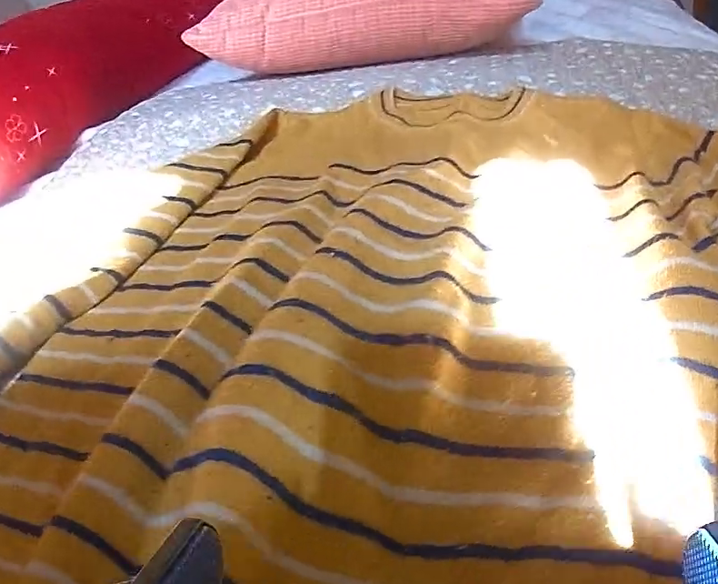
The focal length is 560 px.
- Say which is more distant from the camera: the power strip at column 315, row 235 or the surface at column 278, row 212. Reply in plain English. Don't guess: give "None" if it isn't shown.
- None
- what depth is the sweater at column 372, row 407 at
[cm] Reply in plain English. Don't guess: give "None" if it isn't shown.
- Around 20.4 cm.
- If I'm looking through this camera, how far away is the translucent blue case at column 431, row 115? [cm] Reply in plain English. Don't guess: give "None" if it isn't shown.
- None
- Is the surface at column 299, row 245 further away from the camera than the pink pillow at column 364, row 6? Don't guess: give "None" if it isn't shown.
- No.
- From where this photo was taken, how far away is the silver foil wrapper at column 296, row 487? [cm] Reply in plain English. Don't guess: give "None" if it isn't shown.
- None
